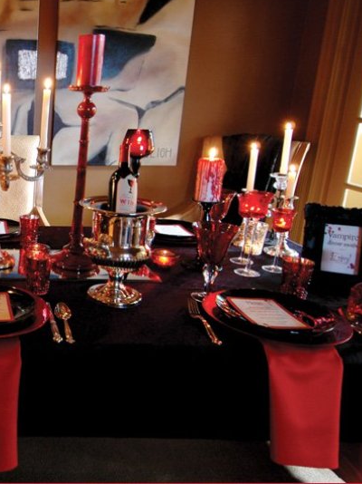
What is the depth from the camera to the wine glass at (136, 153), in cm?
103.6
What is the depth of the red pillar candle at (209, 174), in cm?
125.4
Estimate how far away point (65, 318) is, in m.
0.95
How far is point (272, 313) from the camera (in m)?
1.00
